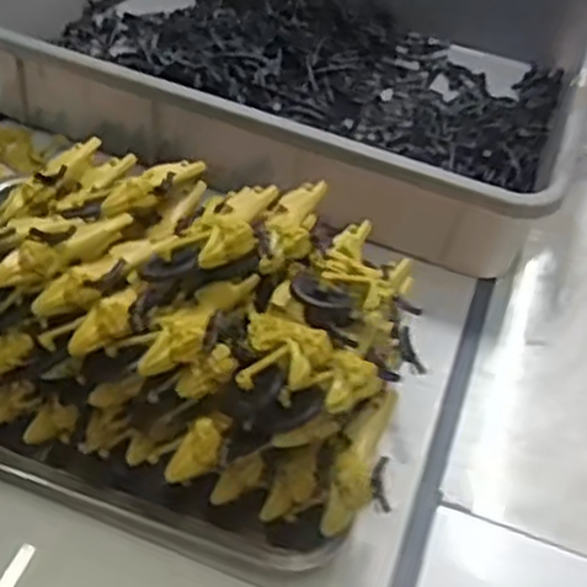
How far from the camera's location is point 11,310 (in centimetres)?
51.4

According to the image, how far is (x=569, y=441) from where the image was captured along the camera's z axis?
0.639 meters

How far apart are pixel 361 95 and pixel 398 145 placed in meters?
0.068

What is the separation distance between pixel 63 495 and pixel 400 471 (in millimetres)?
216

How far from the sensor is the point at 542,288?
0.735 metres

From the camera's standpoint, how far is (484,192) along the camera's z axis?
653 mm

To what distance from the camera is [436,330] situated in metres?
0.680

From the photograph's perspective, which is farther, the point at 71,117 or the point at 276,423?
the point at 71,117

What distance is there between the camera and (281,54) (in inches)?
32.22

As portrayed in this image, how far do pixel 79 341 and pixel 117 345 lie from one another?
23 mm

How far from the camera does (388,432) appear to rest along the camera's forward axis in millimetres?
614

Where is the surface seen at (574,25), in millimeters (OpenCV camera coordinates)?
(270, -259, 892)

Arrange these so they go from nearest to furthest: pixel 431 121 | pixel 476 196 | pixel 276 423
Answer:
pixel 276 423
pixel 476 196
pixel 431 121

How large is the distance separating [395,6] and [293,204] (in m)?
0.415

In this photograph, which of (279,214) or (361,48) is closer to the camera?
(279,214)

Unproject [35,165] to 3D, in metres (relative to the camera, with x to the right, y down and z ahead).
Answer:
(-0.219, -0.109, 0.748)

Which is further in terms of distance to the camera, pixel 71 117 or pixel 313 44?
pixel 313 44

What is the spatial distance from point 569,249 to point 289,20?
345 mm

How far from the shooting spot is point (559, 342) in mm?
697

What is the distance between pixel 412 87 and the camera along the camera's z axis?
0.889 meters

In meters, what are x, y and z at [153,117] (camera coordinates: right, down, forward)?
(-0.114, -0.143, 0.724)

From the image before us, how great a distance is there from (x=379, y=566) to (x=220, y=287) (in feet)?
0.642

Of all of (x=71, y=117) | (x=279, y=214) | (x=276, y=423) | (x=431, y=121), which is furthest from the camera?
(x=431, y=121)
